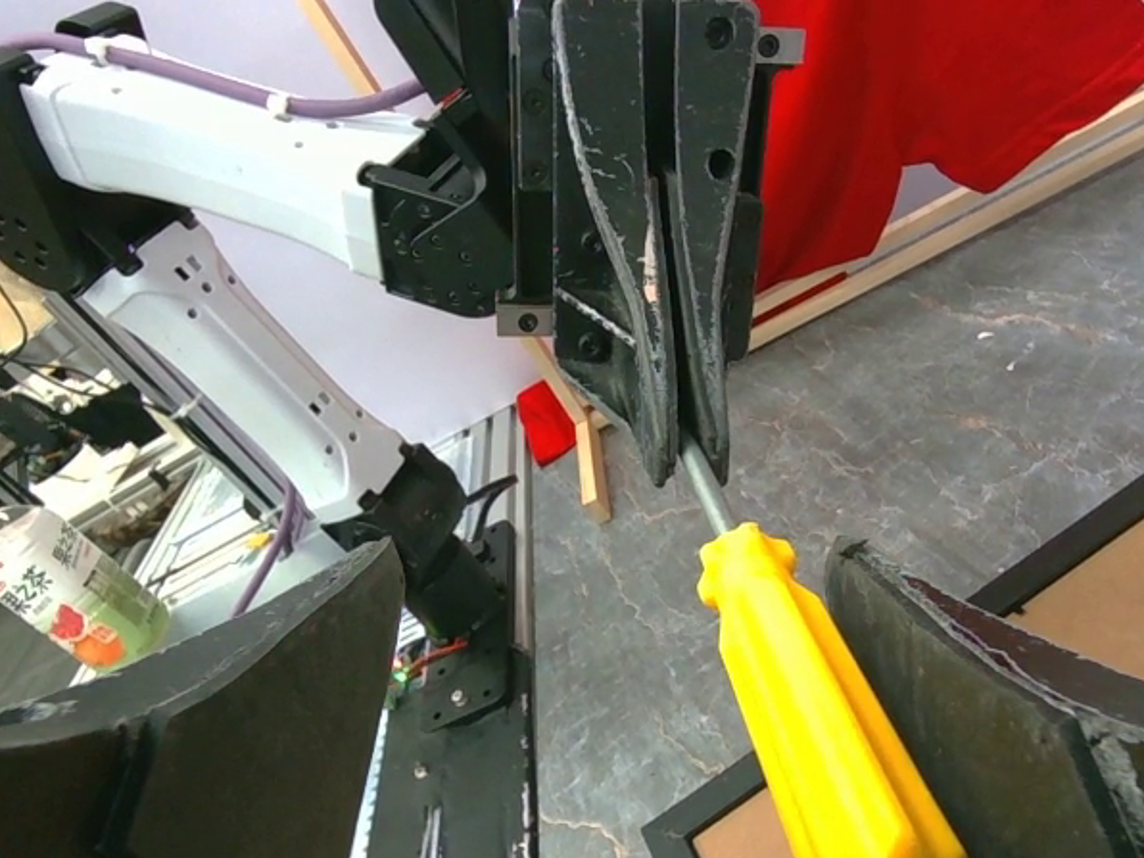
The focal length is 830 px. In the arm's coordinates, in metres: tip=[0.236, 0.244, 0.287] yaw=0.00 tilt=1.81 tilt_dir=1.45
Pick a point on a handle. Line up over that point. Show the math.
Handle: pixel (812, 730)
Where the gripper would land: below the picture
Gap right in the picture ≈ 0.030 m
Gap up in the picture ≈ -0.051 m (measured parallel to the ground, though from here the point appears above the landing spot)
Picture right, in the arm's axes = (cos(yaw), sin(yaw)) = (cos(0.00), sin(0.00)) = (1.000, 0.000)
Picture up, in the arm's axes = (-sin(yaw), cos(yaw)) = (0.000, 1.000)
Move = gap right · picture right + gap up · picture up = 0.030 · (1.000, 0.000) + (-0.051) · (0.000, 1.000) = (0.030, -0.051) m
New position = tip + move = (0.236, 0.244) + (0.030, -0.051) = (0.266, 0.193) m
Distance to move = √(0.030² + (-0.051)²) = 0.059 m
Lined up already (within 0.02 m)? 0.059 ≥ 0.02, so no
